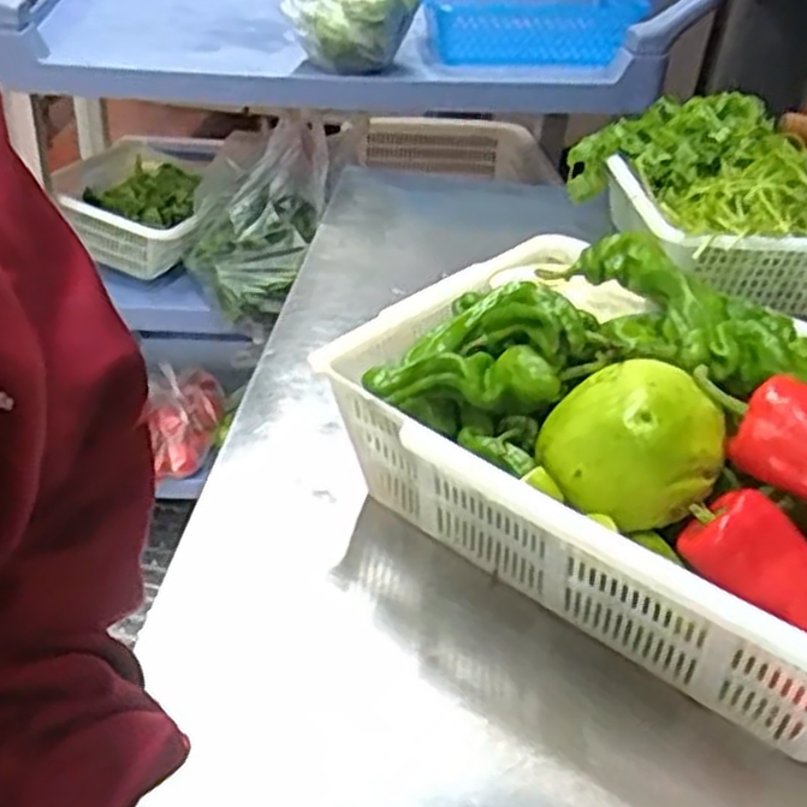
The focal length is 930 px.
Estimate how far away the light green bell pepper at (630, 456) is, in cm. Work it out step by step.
Edges: (534, 447), (726, 447)
Actual size ≈ 10.3 cm
Size in pixels = 726 - 534 = 192 px
Distance from the camera = focal length · actual size / size in pixels = 930 · 10.3 / 192 = 49.9 cm
